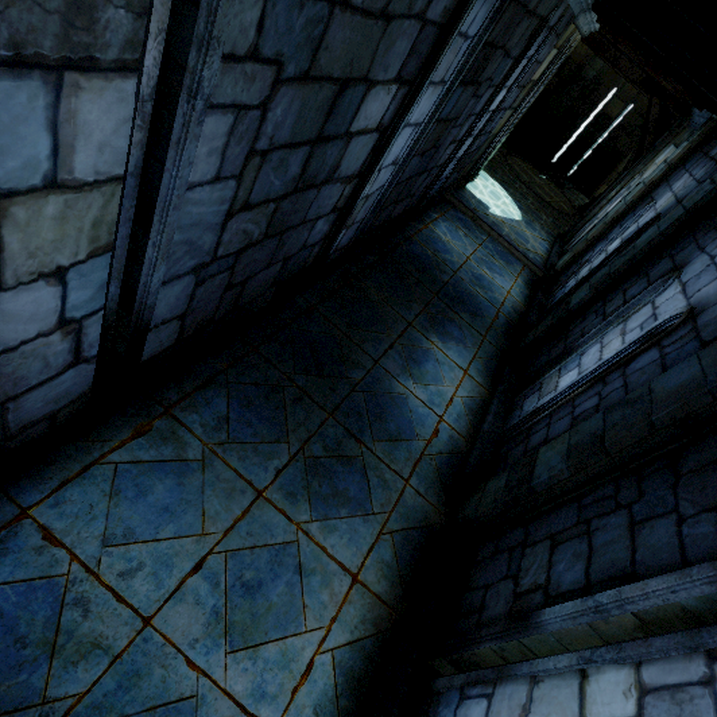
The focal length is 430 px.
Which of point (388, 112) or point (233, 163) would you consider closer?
point (233, 163)

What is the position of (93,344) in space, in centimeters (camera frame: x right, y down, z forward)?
(-163, -9, 276)

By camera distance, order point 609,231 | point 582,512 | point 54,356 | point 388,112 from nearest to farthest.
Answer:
point 54,356 → point 582,512 → point 388,112 → point 609,231

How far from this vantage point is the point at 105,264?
91.2 inches

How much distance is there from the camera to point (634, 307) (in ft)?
15.7

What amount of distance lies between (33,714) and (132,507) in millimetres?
1136

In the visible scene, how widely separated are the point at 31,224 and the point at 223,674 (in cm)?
281

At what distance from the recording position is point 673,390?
9.10 ft

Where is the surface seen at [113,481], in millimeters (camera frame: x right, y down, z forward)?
(-1748, 884, 3210)

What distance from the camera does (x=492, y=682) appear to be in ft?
8.44

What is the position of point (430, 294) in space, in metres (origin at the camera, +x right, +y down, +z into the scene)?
(1.19, -1.05, 6.95)

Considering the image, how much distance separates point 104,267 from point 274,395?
2.22m

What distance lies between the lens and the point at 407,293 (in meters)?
6.64

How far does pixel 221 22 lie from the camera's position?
1.76 m

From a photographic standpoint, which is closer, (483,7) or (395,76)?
(395,76)

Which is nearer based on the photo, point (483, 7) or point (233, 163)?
point (233, 163)

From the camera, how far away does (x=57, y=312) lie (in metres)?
2.28

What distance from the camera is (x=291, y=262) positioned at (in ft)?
15.2

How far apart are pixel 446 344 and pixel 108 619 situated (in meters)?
4.91

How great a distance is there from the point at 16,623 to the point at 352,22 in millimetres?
3936

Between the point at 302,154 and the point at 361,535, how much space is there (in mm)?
3176

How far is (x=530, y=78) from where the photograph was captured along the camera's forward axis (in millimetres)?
8205

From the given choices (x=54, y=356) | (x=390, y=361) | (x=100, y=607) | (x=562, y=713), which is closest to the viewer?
(x=562, y=713)
